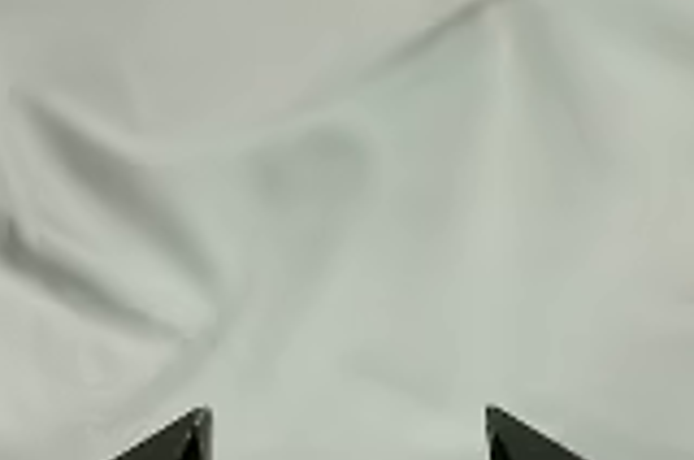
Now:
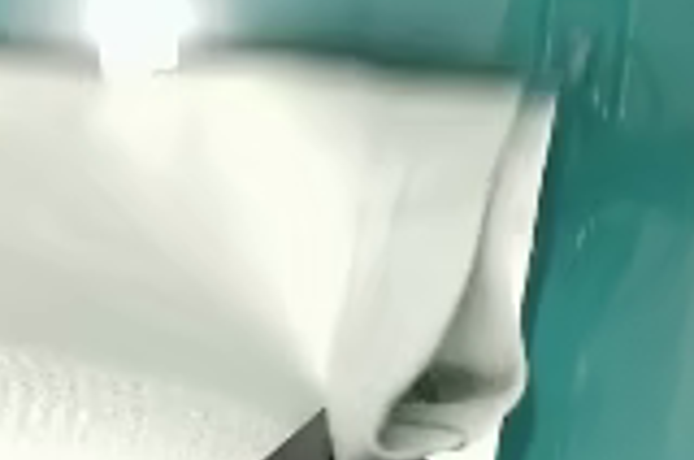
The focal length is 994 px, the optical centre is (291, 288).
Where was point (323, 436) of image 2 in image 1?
on the gripper
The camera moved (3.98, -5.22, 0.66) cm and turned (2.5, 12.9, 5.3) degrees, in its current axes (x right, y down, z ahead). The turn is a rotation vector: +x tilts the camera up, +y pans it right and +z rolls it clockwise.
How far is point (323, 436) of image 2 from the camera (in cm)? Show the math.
In image 1: it moves with the camera, so can't triangulate
Depth ≈ 15.4 cm
